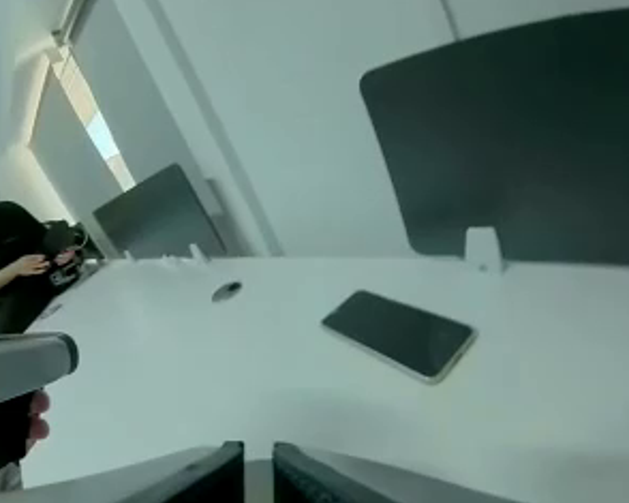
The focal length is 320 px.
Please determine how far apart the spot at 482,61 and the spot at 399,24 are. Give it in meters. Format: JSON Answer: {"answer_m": 0.168}
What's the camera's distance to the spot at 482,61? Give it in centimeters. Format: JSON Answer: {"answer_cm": 27.0}
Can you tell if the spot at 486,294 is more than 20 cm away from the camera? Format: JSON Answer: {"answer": true}
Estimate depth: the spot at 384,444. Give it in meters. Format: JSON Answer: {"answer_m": 0.240}
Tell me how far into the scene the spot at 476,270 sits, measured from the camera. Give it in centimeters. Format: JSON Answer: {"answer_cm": 38.4}
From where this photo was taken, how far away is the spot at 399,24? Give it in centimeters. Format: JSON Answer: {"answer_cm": 38.3}
